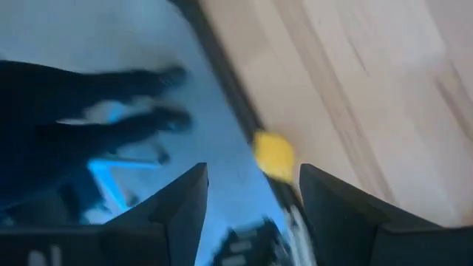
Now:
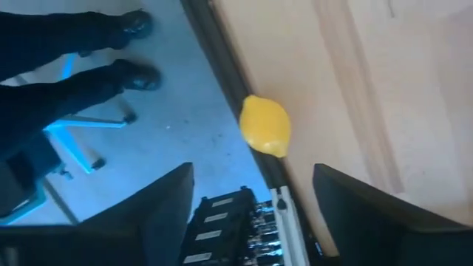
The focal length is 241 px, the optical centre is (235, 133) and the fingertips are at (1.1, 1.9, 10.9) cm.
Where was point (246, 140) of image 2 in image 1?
[259, 165]
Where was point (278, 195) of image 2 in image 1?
[290, 213]
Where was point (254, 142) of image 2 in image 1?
[265, 167]
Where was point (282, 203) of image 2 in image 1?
[293, 221]
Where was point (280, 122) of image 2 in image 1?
[285, 151]
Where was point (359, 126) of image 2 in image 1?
[353, 157]
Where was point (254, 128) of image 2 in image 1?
[265, 157]
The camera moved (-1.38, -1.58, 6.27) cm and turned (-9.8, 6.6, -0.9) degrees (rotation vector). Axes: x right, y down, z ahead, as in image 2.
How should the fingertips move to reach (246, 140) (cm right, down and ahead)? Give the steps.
Match in image 1: (259, 165)
Lens distortion: small
Corrected for the turn = (259, 165) rotated by (9.8, -6.6, 0.9) degrees = (231, 124)
Disparity in y = 124 - 140 = -16 px
Pixels from centre = 124 - 133 = -9 px
Depth = (focal length * move down - pixels from centre * move ahead) / disparity = (241 * (-1.58) - (-9) * 6.27) / (-16) = (-380.78 - (-56.43)) / (-16) = -324.35 / (-16) = 20.3 cm
Right of the camera = (x - centre x) * depth / focal length = (246 - 235) * 20.3 / 241 = 0.9 cm
Down from the camera = (y - centre y) * depth / focal length = (140 - 133) * 20.3 / 241 = 0.6 cm
From the fingertips = (right, down, depth) - fingertips = (0.9, 0.6, 20.3) - (1.1, 1.9, 10.9) = (-0.2, -1.3, 9.4) cm
Between the fingers? no
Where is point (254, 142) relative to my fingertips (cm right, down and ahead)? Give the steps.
Match in image 1: (265, 167)
Lens distortion: small
Corrected for the turn = (265, 167) rotated by (9.8, -6.6, 0.9) degrees = (237, 126)
Disparity in x = 237 - 254 = -17 px
Pixels from centre = 237 - 235 = 2 px
Depth = (focal length * move right - pixels from centre * move ahead) / disparity = (241 * (-1.38) - 2 * 6.27) / (-17) = (-332.58 - 12.54) / (-17) = -345.12 / (-17) = 20.3 cm
Right of the camera = (x - centre x) * depth / focal length = (254 - 235) * 20.3 / 241 = 1.6 cm
Down from the camera = (y - centre y) * depth / focal length = (142 - 133) * 20.3 / 241 = 0.8 cm
From the fingertips = (right, down, depth) - fingertips = (1.6, 0.8, 20.3) - (1.1, 1.9, 10.9) = (0.5, -1.1, 9.4) cm
Between the fingers? no
